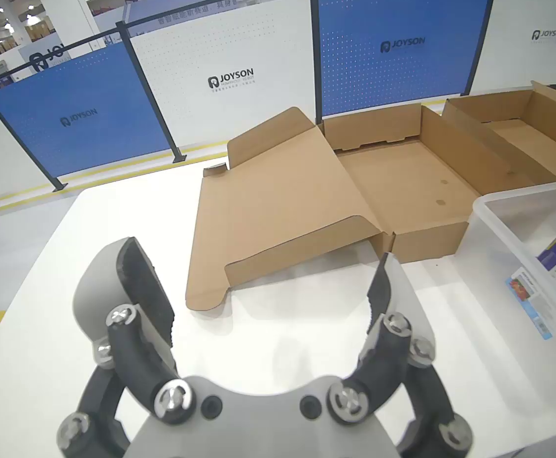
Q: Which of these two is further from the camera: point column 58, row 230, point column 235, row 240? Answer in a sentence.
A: Comparing point column 58, row 230 with point column 235, row 240, the object at greater depth is point column 58, row 230.
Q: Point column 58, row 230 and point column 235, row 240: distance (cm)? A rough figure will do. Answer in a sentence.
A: The straight-line distance between point column 58, row 230 and point column 235, row 240 is 44 centimeters.
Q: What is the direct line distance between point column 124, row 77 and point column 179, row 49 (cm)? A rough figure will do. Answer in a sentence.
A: A string stretched from point column 124, row 77 to point column 179, row 49 would measure 55 centimeters.
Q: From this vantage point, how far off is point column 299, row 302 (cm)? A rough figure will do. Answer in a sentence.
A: From the lens, point column 299, row 302 is about 30 centimeters away.
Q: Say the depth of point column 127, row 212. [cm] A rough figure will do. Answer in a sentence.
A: Point column 127, row 212 appears at a camera distance of 48 centimeters.
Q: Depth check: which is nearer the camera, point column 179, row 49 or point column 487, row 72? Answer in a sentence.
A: From the camera's viewpoint, the closer of point column 179, row 49 and point column 487, row 72 is point column 179, row 49.
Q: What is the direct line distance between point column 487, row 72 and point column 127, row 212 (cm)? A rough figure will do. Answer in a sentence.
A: The real-world distance between point column 487, row 72 and point column 127, row 212 is approximately 326 centimeters.
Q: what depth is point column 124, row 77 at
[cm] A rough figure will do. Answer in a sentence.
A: Point column 124, row 77 is at a depth of 197 centimeters.
